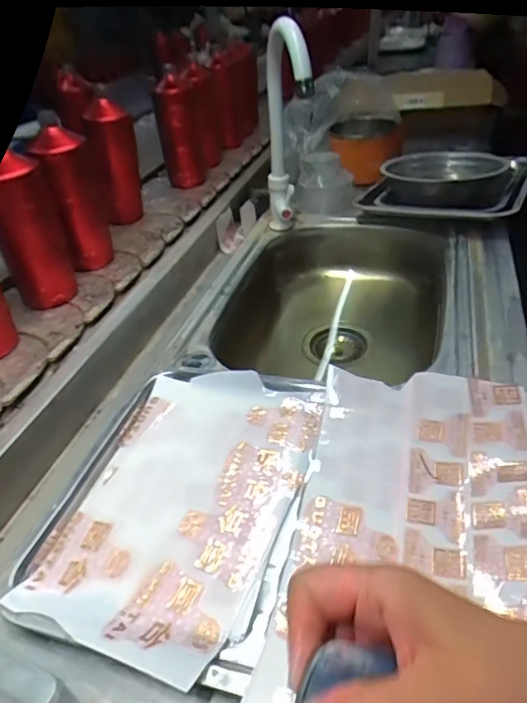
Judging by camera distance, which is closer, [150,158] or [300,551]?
[300,551]

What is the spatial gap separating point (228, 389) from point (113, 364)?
0.604 feet

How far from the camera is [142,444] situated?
1.598 ft

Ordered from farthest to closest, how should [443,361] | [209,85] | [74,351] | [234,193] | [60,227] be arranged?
[209,85], [234,193], [60,227], [74,351], [443,361]

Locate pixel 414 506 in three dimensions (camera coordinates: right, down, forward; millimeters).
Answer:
(125, 128, 407)

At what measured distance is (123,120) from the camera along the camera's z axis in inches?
31.69

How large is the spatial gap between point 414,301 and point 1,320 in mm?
598

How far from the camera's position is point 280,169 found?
82.0 centimetres

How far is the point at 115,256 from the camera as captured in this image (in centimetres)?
80.0

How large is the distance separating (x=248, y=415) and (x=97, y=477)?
0.513ft

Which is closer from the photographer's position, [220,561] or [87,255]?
[220,561]

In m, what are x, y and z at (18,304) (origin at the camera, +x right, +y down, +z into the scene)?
(-0.351, -0.067, 0.704)

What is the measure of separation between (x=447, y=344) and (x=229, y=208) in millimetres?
510

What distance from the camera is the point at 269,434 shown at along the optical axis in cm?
48.4

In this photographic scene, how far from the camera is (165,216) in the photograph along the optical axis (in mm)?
915

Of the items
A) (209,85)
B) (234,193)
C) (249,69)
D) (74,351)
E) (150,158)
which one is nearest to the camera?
(74,351)

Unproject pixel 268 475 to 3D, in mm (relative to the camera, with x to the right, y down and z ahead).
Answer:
(4, 112, 444)

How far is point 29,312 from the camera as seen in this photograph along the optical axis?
0.678 meters

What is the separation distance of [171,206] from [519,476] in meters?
0.773

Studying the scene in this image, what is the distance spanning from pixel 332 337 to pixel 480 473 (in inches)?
14.27

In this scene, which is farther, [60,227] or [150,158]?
[150,158]

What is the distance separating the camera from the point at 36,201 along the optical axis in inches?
24.66

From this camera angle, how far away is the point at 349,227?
90.1 centimetres
